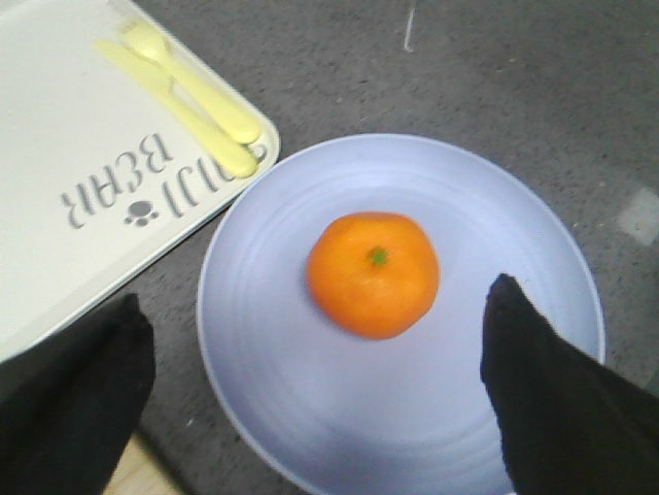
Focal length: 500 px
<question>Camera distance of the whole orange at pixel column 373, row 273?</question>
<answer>26 cm</answer>
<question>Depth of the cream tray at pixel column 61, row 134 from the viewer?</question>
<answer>36 cm</answer>
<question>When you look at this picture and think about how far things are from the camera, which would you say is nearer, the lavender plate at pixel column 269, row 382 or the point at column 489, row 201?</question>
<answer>the lavender plate at pixel column 269, row 382</answer>
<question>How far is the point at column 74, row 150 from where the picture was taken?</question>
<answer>35 cm</answer>
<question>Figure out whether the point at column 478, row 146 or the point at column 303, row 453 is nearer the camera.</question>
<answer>the point at column 303, row 453</answer>
